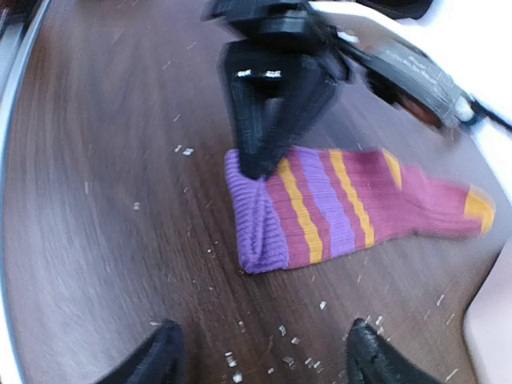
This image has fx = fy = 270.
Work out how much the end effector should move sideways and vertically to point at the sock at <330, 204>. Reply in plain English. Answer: Lining the jaws up with the sock at <330, 204> requires a translation of 47 millimetres right and 3 millimetres up.
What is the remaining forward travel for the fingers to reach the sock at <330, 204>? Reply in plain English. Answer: Depth-wise, along the approach, the sock at <330, 204> lies in front of the fingers by 105 millimetres.
